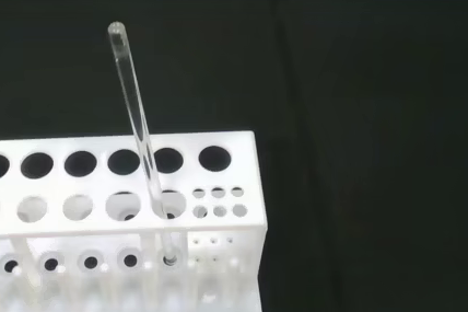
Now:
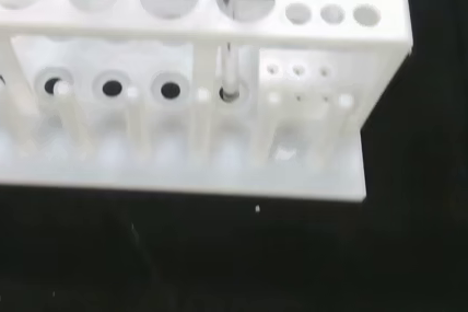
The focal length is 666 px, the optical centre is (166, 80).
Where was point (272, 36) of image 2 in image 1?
[186, 227]
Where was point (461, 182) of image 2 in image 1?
[324, 308]
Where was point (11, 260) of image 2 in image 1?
out of view
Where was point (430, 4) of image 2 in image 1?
[298, 186]
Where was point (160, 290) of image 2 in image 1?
out of view
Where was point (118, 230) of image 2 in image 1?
out of view
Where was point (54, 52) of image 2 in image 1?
[49, 239]
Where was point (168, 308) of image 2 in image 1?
out of view
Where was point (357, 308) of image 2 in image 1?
out of view
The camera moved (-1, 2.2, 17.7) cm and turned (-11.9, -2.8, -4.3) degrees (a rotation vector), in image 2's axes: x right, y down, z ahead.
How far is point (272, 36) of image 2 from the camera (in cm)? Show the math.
Same point in image 1: (186, 227)
Lens distortion: small
Corrected for the turn = (186, 227) rotated by (11.9, 2.8, 4.3) degrees = (212, 89)
Disparity in x = 212 - 272 = -60 px
Pixels from centre = 212 - 166 = 46 px
Depth = (focal length * move right - pixels from centre * move ahead) / disparity = (666 * (-1) - 46 * 17.7) / (-60) = (-666 - 814.2) / (-60) = -1480.2 / (-60) = 24.7 cm
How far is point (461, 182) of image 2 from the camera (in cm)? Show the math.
Same point in image 1: (324, 308)
Lens distortion: small
Corrected for the turn = (324, 308) rotated by (11.9, 2.8, 4.3) degrees = (338, 175)
Disparity in x = 338 - 461 = -123 px
Pixels from centre = 338 - 166 = 172 px
Depth = (focal length * move right - pixels from centre * move ahead) / disparity = (666 * (-1) - 172 * 17.7) / (-123) = (-666 - 3044.4) / (-123) = -3710.4 / (-123) = 30.2 cm
